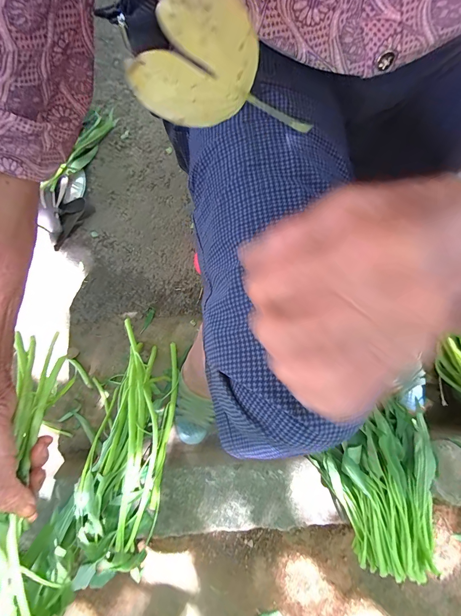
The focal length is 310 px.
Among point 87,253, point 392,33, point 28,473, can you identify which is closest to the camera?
point 392,33

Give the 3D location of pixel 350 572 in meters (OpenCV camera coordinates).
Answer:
(0.208, 0.458, 0.530)

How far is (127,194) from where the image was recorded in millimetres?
683

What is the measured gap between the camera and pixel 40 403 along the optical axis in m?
0.307

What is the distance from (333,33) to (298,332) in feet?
0.700

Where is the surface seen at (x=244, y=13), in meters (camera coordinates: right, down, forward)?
(0.008, -0.172, 0.179)

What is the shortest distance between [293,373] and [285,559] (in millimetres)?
577

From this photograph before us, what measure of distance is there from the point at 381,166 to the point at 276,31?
0.160m

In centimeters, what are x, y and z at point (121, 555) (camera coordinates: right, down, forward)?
(-15.2, 34.5, 42.7)

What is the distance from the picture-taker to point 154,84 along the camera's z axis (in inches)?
7.31

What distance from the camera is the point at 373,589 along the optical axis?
0.526 m

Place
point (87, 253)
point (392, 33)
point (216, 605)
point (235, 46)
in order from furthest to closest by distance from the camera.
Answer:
point (87, 253)
point (216, 605)
point (392, 33)
point (235, 46)

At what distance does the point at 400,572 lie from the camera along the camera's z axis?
371mm

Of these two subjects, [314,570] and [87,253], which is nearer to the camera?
[314,570]

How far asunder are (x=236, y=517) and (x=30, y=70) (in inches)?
21.51

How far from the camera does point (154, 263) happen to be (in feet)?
2.142

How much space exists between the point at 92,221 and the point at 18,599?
2.001 ft

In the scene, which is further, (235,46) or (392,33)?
(392,33)

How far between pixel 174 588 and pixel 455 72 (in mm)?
777

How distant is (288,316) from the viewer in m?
0.128

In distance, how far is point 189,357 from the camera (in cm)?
58.7

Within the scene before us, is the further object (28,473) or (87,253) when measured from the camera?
(87,253)

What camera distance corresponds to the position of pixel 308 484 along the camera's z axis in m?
0.459
